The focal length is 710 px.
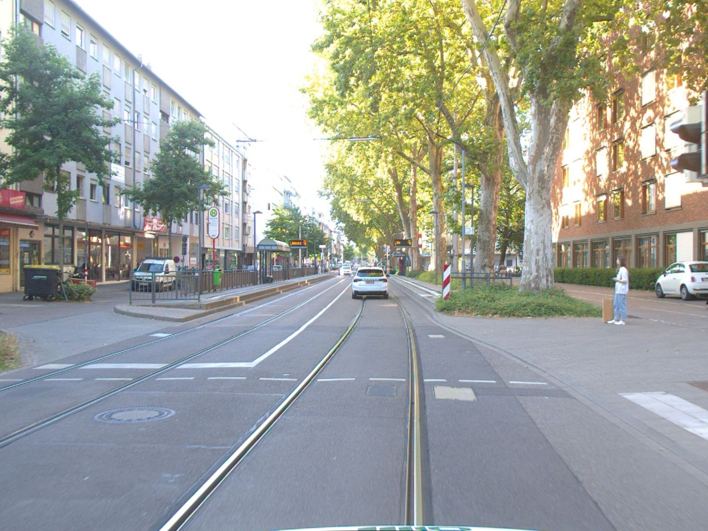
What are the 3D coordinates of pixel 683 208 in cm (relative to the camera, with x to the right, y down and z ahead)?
(1701, -280, 3632)

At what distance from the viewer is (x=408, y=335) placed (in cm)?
1583

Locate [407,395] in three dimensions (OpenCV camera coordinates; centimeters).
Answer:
(64, 148, 848)

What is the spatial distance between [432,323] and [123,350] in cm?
817

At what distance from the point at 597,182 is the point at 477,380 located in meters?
43.9

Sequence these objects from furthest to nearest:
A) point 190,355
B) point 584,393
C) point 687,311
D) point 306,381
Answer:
point 687,311 > point 190,355 > point 306,381 > point 584,393

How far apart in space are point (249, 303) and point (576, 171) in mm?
35028

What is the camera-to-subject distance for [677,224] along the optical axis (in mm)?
37156

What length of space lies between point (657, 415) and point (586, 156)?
47880mm

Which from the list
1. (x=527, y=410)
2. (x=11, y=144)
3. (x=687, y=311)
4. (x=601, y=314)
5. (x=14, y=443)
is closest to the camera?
(x=14, y=443)

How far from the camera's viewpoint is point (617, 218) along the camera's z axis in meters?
45.9

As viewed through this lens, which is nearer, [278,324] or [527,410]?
[527,410]

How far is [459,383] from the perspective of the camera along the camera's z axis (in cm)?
942

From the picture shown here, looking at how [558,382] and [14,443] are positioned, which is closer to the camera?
[14,443]

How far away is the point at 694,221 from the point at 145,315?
27628 millimetres

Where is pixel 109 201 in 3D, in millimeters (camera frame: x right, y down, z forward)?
(-15714, -3917, 46578)

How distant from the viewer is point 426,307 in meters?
23.8

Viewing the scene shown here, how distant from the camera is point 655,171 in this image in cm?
3993

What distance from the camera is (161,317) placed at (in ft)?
63.8

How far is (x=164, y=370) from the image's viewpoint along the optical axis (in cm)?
1077

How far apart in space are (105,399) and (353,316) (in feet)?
43.5

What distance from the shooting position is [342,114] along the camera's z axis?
5460 centimetres

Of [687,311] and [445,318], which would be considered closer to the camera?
[445,318]
